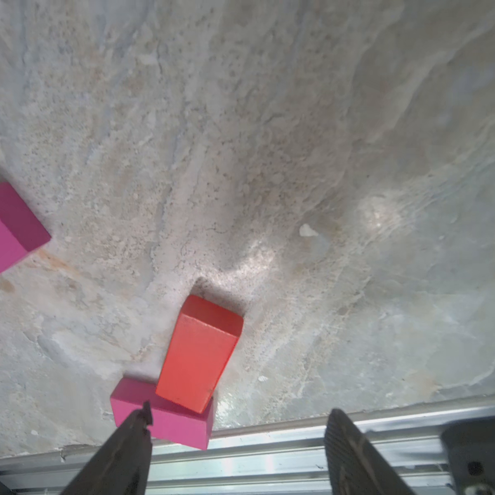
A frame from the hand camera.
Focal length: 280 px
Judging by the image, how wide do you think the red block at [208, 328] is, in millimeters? 28
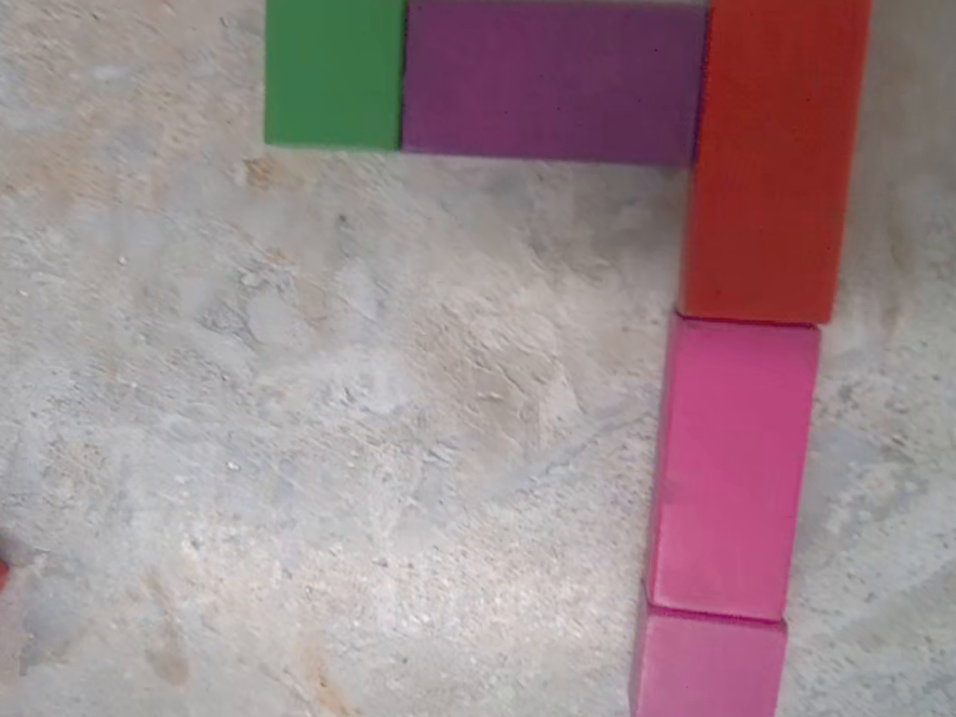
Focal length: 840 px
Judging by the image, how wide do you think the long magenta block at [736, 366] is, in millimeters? 30
